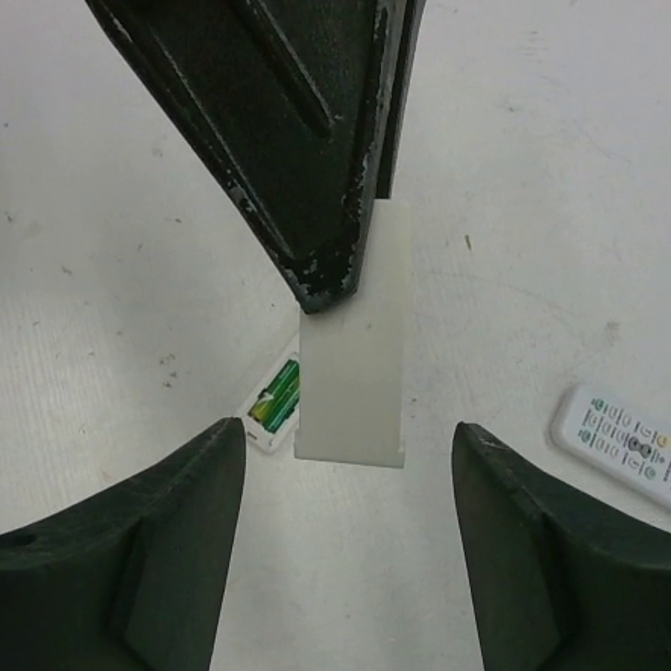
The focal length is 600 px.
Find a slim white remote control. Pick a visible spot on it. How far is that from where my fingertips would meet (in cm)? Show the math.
Where the fingertips would meet: at (346, 437), depth ≈ 14.9 cm
Slim white remote control: at (653, 459), depth ≈ 41.4 cm
Ahead = object depth − fingertip depth = 41.4 − 14.9 = 26.5 cm
Right of the fingertips ≈ 20.8 cm
Down from the fingertips ≈ 4.9 cm
Straight-line distance = √(ahead² + right² + down²) = √(26.5² + 20.8² + 4.9²) = 34.0 cm
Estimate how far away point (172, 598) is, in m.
0.093
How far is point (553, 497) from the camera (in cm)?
9.6
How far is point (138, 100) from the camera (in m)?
0.423
